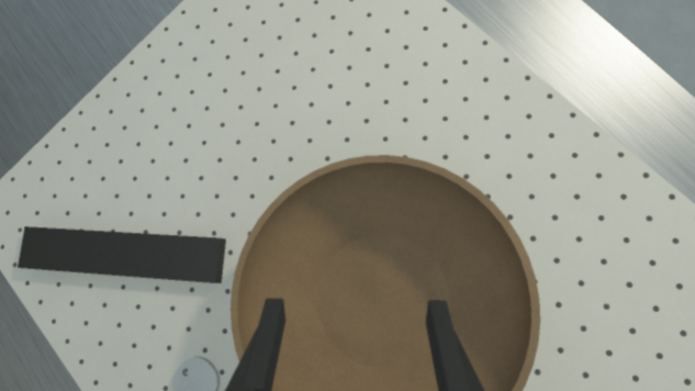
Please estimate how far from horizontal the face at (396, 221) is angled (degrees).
32°.
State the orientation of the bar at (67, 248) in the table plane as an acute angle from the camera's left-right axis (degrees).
4°.
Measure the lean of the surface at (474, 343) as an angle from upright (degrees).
53°.
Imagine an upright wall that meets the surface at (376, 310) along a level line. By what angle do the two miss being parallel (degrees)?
90°.
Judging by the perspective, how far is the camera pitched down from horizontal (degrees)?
76°.
